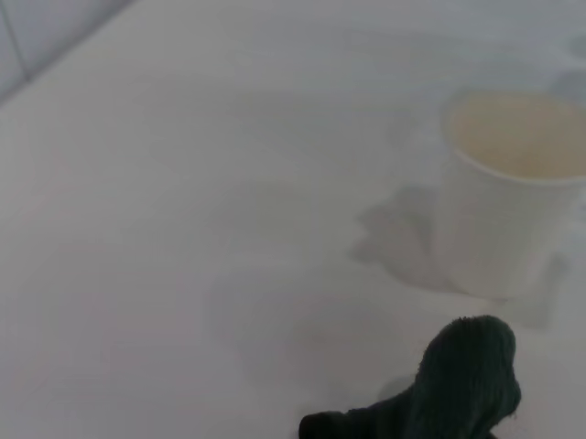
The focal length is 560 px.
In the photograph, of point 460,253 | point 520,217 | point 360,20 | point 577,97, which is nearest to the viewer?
point 520,217

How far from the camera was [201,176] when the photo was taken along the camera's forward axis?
1.136 ft

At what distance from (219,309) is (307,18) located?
1.138ft

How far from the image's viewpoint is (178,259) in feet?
0.963

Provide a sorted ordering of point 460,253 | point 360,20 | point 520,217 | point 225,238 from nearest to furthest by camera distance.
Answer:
point 520,217 → point 460,253 → point 225,238 → point 360,20

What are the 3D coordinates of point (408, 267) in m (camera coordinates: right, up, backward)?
(0.064, -0.024, -0.293)

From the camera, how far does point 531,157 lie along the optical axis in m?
0.272

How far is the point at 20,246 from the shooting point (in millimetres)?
297

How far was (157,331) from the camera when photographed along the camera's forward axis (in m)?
0.259

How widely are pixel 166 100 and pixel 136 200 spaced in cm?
11.3

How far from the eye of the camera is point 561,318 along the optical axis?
0.271 meters

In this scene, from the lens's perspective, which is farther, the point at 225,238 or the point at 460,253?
the point at 225,238

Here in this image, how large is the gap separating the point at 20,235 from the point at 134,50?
0.220 m

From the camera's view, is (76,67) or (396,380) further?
(76,67)

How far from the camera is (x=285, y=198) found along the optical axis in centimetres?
33.2

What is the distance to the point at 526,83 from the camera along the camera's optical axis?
1.454ft

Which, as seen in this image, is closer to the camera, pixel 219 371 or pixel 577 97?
pixel 219 371

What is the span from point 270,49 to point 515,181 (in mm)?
306

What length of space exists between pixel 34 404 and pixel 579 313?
0.251 m

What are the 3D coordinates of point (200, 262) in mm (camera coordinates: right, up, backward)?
(-45, -22, -292)

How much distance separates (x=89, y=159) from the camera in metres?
0.354

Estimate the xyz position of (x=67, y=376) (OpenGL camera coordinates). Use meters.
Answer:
(-0.094, -0.066, -0.241)

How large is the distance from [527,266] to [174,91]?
279 millimetres
